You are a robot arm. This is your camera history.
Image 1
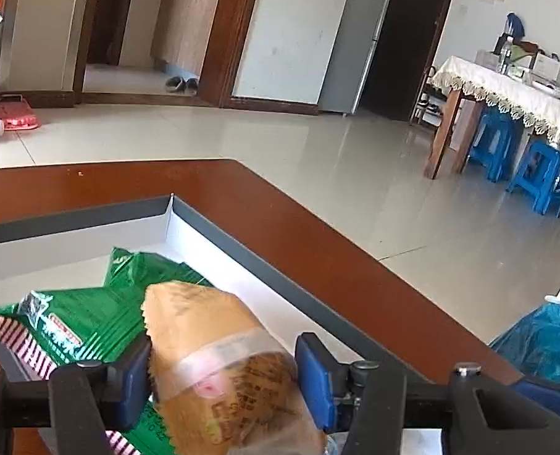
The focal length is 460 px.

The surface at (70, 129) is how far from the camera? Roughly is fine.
About 178 cm
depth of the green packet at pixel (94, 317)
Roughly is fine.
About 16 cm
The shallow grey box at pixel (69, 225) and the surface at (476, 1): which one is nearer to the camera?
The shallow grey box at pixel (69, 225)
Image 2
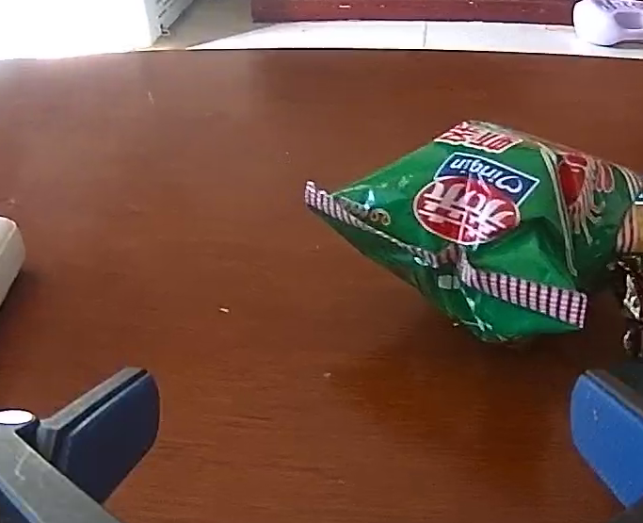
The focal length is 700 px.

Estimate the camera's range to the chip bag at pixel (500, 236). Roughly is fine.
About 22 cm
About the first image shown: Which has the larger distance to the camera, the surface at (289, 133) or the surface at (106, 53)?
The surface at (106, 53)
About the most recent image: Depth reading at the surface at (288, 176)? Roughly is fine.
About 38 cm
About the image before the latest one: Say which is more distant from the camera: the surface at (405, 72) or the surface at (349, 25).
The surface at (405, 72)
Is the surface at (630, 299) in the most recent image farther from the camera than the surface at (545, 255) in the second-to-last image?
No
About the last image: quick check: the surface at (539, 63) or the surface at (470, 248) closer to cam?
The surface at (470, 248)
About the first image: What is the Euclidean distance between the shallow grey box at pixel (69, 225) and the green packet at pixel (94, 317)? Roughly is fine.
About 15 cm
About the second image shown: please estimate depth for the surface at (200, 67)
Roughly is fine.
About 52 cm
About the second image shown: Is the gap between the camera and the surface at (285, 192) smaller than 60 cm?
Yes
